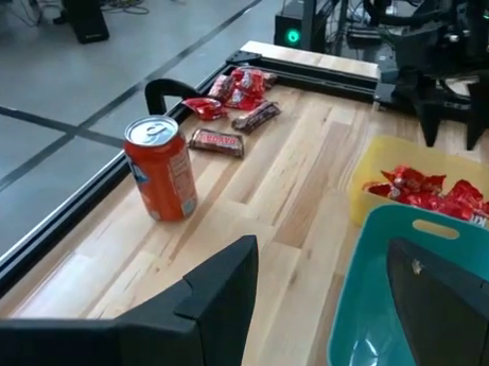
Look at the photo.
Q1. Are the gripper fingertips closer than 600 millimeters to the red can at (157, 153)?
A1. Yes

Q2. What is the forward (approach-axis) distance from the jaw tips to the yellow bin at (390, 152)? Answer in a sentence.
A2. I'd say 381 millimeters.

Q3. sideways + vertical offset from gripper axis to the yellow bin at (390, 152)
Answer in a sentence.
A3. You'd move 124 millimeters right and 55 millimeters down.

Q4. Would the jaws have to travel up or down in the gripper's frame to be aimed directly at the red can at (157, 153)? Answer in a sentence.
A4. Move down.

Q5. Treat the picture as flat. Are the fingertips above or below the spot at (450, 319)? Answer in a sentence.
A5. The fingertips appear above the spot at (450, 319) in the picture.

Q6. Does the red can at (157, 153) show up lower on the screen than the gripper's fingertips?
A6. No.

